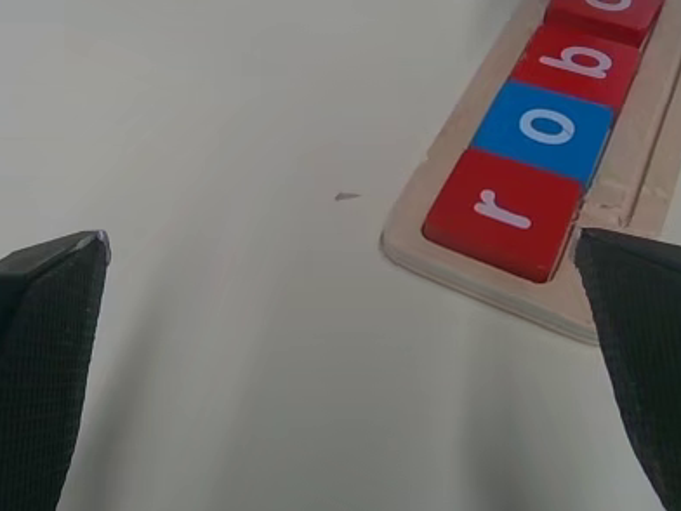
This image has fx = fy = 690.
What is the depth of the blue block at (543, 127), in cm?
18.2
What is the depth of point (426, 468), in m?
0.14
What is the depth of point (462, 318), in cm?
16.2
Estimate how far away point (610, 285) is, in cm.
9.4
